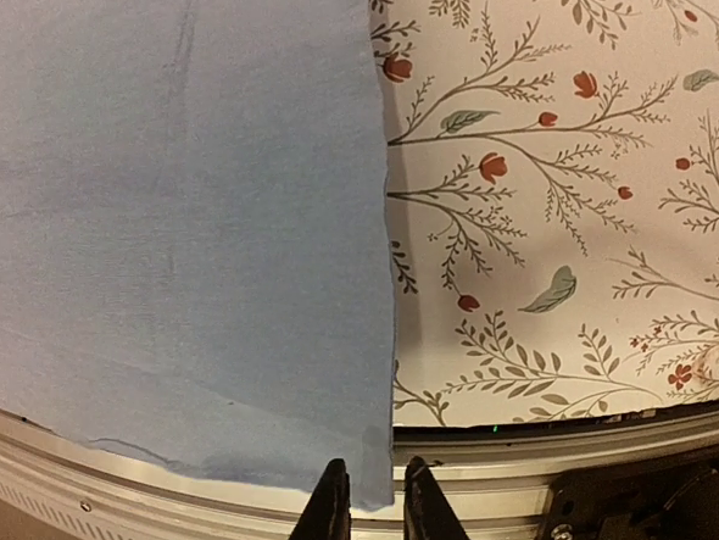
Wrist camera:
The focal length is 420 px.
Question: Give the depth of point [285, 172] relative to the camera.
A) 9 centimeters
B) 17 centimeters
Answer: B) 17 centimeters

Question: Give the depth of point [319, 106] relative to the camera.
A) 3 centimeters
B) 16 centimeters
C) 5 centimeters
D) 9 centimeters
Answer: B) 16 centimeters

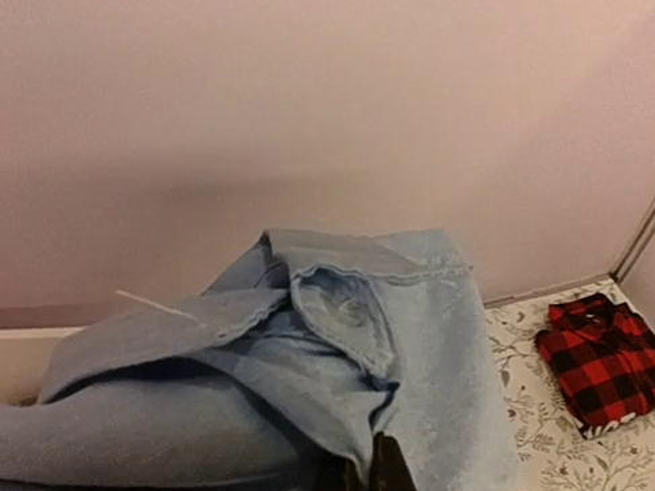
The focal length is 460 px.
Question: Give the depth of point [529, 258] relative to the camera.
A) 32 centimeters
B) 70 centimeters
C) 153 centimeters
Answer: B) 70 centimeters

Question: Give the depth of point [315, 77] relative to the camera.
A) 68 centimeters
B) 39 centimeters
Answer: B) 39 centimeters

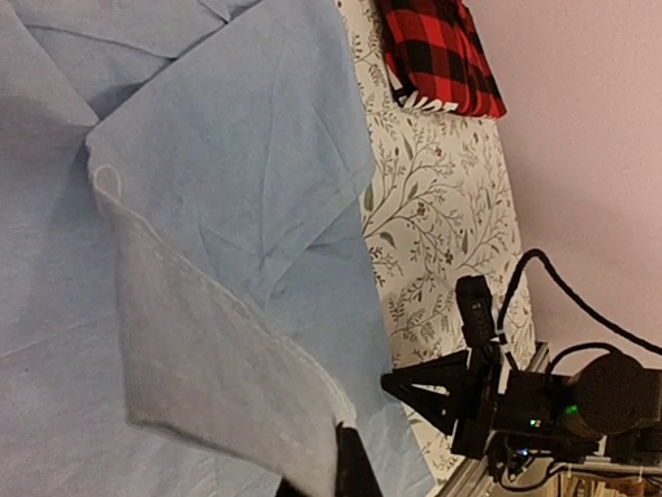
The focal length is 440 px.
Question: Give the depth of point [440, 403] relative to the camera.
A) 18 centimeters
B) 37 centimeters
Answer: B) 37 centimeters

Question: Give the depth of point [660, 11] relative to the camera.
A) 80 centimeters
B) 48 centimeters
C) 216 centimeters
D) 131 centimeters
Answer: B) 48 centimeters

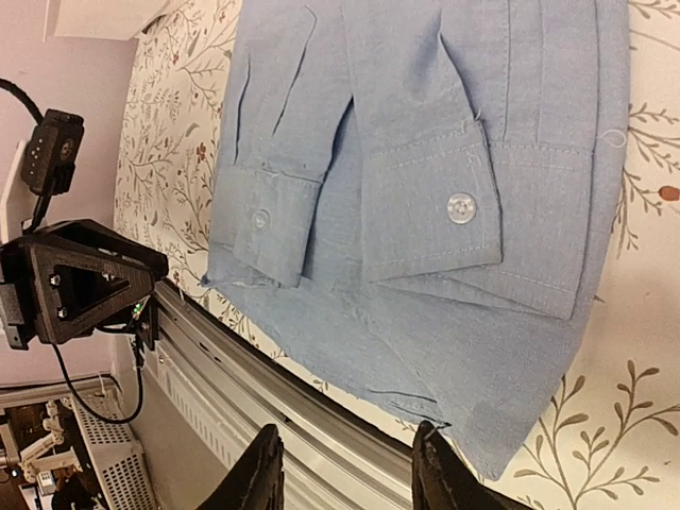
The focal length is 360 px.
Question: Give the depth of point [419, 266] relative to the camera.
A) 21 centimeters
B) 15 centimeters
Answer: B) 15 centimeters

Question: Give the depth of point [106, 340] relative to the camera.
A) 22 centimeters
B) 61 centimeters
C) 37 centimeters
D) 13 centimeters
Answer: B) 61 centimeters

